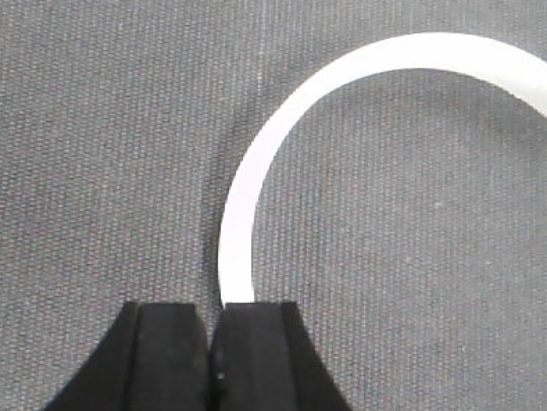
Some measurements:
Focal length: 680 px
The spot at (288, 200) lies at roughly 25.2 cm from the camera.
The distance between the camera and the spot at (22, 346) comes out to 22.7 cm.
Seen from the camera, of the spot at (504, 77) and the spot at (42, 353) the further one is the spot at (504, 77).
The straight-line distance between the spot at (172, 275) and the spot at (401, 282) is 8.4 cm.
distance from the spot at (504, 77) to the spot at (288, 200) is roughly 9.5 cm
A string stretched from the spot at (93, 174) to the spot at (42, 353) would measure 6.3 cm.
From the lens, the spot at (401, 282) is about 26.0 cm away.
